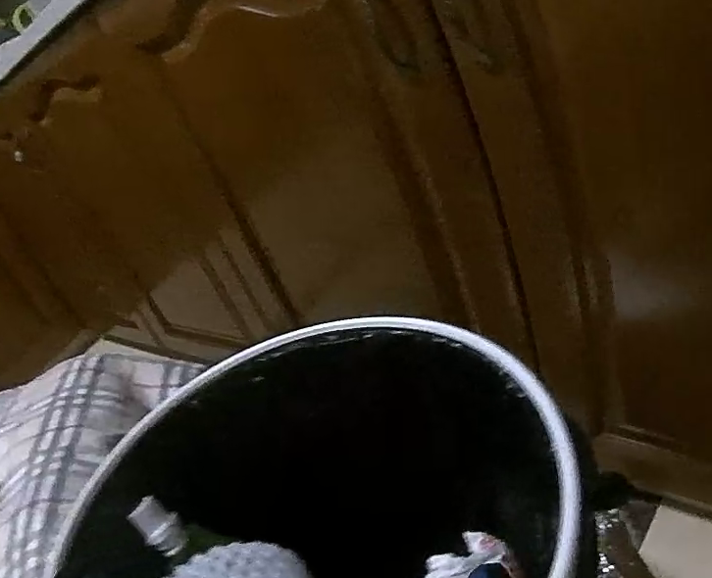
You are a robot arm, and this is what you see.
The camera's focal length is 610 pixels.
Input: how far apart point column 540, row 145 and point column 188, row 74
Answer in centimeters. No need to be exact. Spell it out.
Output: forty-one centimetres
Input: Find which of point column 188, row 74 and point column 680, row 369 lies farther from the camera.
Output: point column 188, row 74
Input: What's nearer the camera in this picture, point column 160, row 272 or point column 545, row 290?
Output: point column 545, row 290
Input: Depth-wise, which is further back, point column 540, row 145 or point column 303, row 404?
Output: point column 540, row 145
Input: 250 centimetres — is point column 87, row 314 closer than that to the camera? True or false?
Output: true
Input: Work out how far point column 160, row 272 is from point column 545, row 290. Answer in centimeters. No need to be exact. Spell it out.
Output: seventy-three centimetres
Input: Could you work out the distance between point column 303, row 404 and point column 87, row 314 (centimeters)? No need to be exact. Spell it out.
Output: one hundred thirty-nine centimetres
